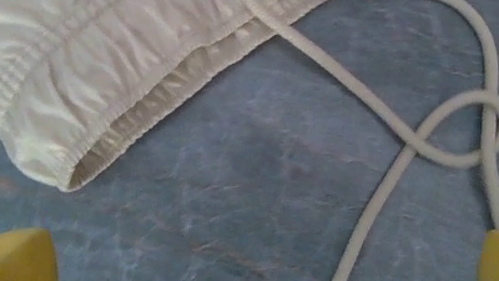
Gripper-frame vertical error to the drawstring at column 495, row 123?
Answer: down: 0.039 m
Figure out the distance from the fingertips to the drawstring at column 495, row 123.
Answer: 0.152 m
